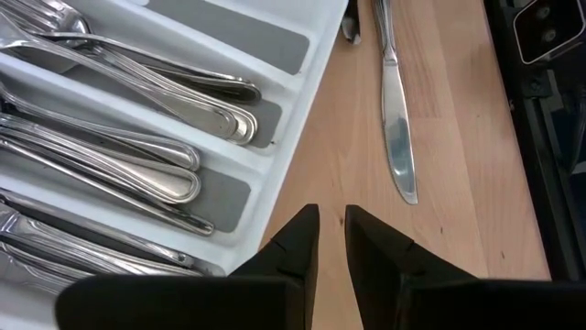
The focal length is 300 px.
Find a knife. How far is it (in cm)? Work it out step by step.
Pixel: (396, 117)
Edges: (382, 103), (405, 100)
Apparent size = √((405 - 382)² + (103 - 100)²) = 23 px
True size ≈ 1.7 cm
Distance = focal length × true size / apparent size = 300 × 1.7 / 23 = 22.2 cm
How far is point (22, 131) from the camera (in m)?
0.170
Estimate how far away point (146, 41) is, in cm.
19.4
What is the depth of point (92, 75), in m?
0.183
